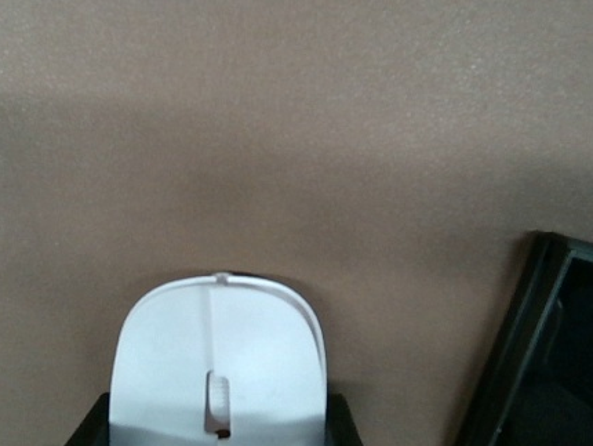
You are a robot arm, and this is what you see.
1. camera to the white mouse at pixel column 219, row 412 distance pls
around 12.9 centimeters
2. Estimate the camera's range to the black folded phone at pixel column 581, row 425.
around 15.1 centimeters
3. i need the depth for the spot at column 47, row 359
around 14.4 centimeters
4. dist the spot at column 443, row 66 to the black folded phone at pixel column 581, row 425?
around 10.5 centimeters
